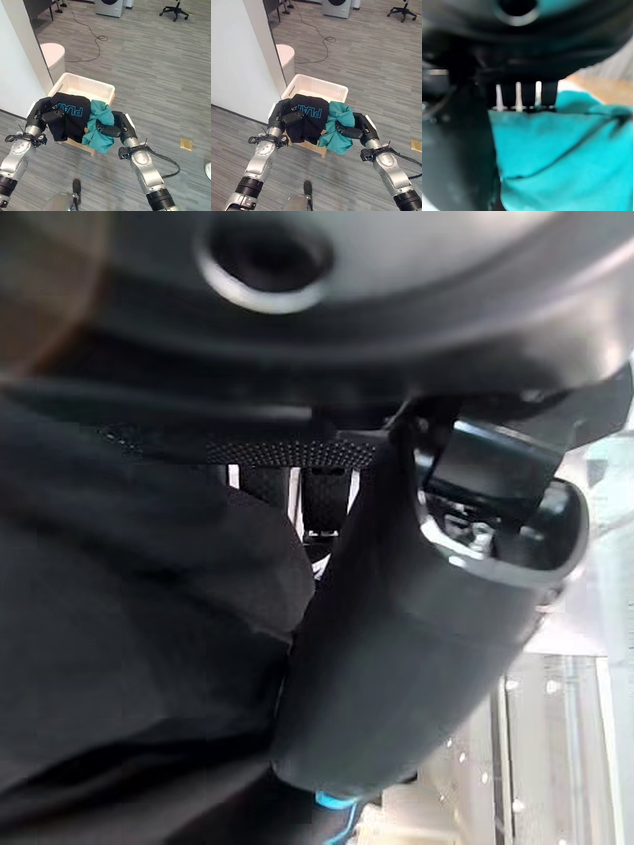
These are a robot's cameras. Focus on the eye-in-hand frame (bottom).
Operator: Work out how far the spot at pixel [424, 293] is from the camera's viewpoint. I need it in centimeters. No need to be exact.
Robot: 5 cm, roughly.
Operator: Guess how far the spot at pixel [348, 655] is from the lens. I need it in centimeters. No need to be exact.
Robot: I'd say 8 cm.
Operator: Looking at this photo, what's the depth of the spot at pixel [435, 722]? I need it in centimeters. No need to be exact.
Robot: The camera is 8 cm from the spot at pixel [435, 722].
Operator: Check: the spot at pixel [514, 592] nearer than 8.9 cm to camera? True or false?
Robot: True
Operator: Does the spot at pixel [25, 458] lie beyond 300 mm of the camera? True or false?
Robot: False
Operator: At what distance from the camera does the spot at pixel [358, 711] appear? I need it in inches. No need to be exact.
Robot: I'd say 3 in.
